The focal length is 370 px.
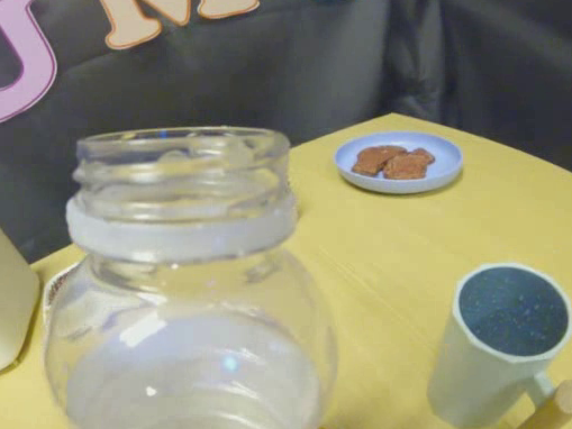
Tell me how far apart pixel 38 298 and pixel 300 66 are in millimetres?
665

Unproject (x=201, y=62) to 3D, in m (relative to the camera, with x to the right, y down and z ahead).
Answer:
(-0.131, -0.319, 0.599)

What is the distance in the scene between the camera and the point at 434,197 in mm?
514

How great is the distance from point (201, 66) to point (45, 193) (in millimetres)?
384

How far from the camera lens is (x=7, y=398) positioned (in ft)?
0.862

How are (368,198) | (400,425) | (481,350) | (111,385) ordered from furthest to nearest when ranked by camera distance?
(368,198) → (400,425) → (481,350) → (111,385)

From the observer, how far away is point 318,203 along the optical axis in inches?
21.32

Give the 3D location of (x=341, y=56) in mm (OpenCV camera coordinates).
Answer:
(136, -393, 728)

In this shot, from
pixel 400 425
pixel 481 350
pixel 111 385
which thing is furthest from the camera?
pixel 400 425

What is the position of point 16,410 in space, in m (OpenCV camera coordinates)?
(-0.271, 0.225, 0.249)

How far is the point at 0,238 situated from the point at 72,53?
1.233 feet

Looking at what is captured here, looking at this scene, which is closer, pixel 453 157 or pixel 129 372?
pixel 129 372

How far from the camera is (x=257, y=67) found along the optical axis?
2.137 feet

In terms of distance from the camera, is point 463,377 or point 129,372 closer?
point 129,372

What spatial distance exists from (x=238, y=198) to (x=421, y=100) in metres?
0.948

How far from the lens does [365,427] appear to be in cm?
22.8

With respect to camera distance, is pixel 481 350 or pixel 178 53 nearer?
pixel 481 350

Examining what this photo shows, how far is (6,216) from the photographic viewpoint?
1.748ft

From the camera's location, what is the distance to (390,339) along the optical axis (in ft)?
0.986

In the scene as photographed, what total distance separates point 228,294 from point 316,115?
738 mm

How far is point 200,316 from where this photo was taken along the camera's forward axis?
2.57 inches

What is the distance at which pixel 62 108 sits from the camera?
518mm

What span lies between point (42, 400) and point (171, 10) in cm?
68.9
